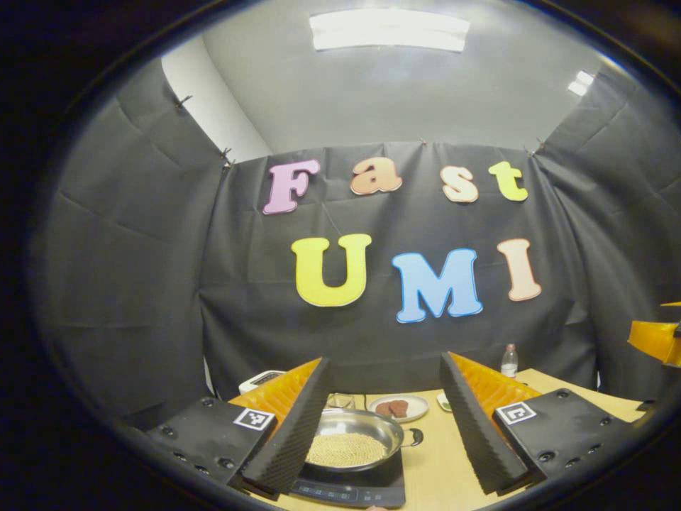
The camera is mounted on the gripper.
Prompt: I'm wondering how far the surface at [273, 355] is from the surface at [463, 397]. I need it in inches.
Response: 39.0 in

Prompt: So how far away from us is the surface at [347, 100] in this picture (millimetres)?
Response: 2128 mm

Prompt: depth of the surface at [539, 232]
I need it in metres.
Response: 0.831 m

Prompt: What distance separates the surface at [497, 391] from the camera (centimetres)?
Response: 6.8 cm

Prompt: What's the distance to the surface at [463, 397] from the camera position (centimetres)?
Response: 7.3 cm

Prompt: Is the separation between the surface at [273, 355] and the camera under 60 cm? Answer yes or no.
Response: no

